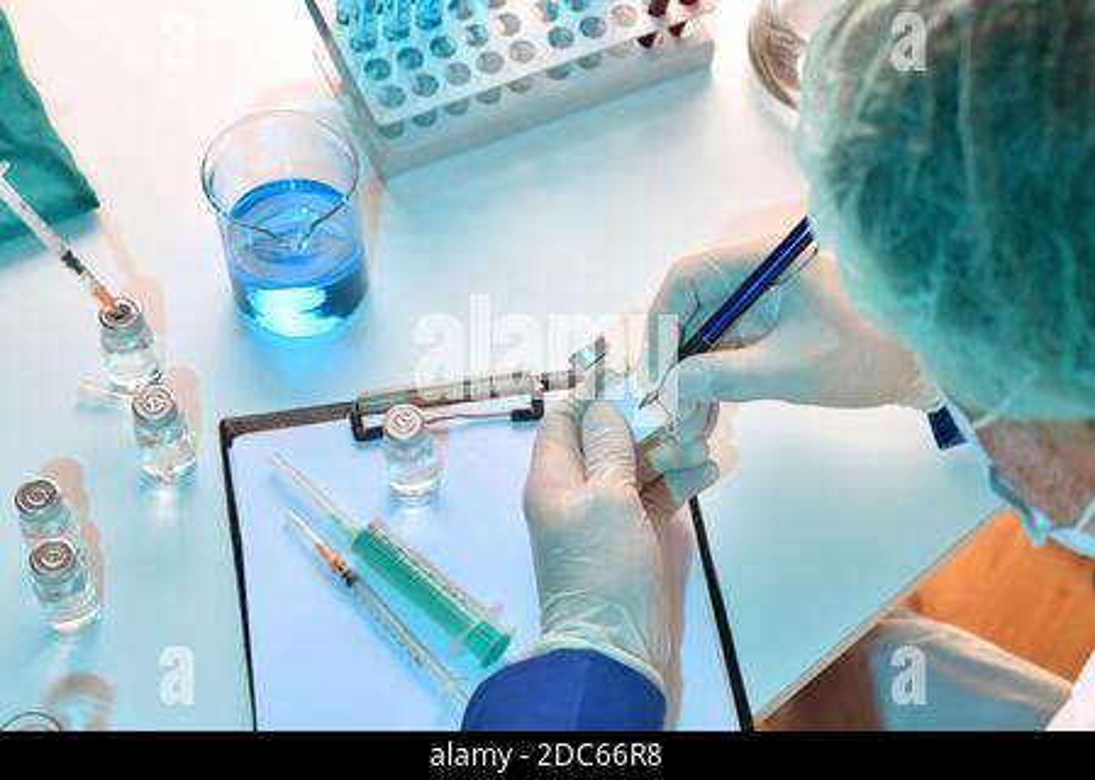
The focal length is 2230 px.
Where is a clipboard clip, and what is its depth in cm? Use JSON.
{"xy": [474, 396], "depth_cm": 102.6}
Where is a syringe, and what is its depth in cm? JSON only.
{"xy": [410, 576], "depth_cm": 97.2}
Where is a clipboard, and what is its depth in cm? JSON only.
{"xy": [454, 535], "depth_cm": 99.3}
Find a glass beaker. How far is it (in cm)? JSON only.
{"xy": [288, 223], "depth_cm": 105.3}
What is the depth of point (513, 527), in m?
0.996
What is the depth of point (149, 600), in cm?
97.7
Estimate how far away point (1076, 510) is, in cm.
91.5
